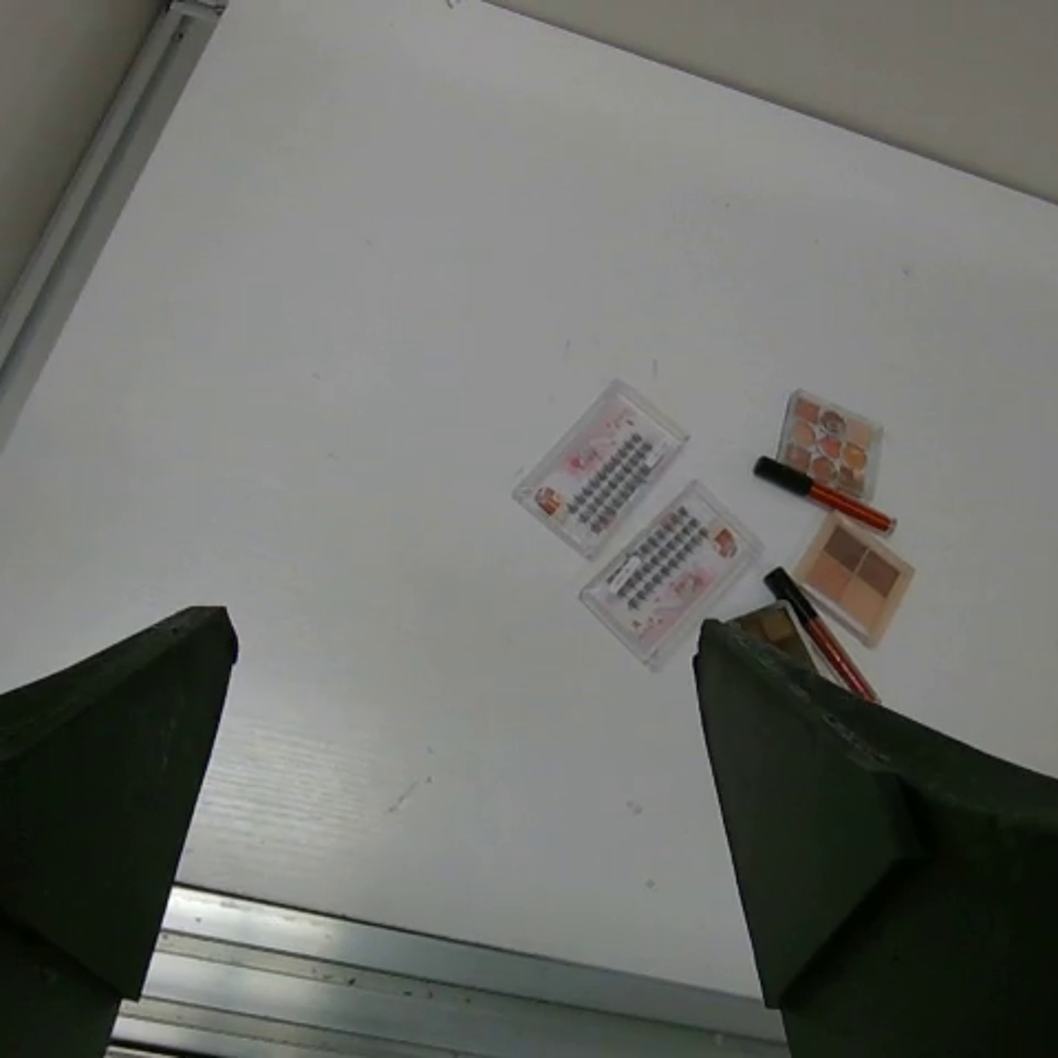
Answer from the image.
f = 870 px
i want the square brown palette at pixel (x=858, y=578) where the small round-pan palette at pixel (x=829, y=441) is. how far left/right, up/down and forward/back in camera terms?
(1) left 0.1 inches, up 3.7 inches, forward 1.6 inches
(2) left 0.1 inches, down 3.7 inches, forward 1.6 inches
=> 1
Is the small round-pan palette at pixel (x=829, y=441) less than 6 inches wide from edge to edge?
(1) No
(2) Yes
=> 2
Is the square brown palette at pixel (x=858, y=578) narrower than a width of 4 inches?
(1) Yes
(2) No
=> 1
